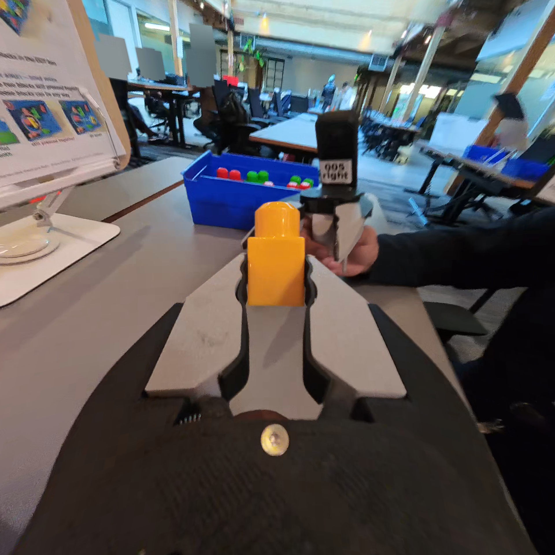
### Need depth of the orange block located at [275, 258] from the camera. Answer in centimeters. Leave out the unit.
12.5

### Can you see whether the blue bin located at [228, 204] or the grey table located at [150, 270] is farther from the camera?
blue bin

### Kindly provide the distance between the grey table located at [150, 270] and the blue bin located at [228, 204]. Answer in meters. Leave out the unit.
0.191

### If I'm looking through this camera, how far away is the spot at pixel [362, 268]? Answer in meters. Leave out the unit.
0.336

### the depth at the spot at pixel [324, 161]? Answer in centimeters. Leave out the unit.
28.0

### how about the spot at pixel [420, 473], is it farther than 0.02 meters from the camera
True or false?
true

